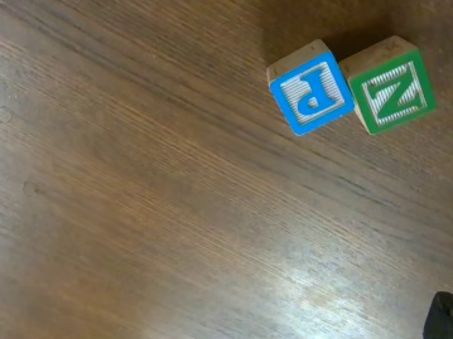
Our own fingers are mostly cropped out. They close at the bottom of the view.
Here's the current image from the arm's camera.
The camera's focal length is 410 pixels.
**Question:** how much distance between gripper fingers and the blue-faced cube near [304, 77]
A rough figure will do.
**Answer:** 13 cm

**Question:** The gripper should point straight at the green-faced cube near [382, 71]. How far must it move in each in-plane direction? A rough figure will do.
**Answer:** right 8 cm, up 4 cm

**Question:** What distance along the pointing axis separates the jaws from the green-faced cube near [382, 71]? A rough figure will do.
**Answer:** 11 cm

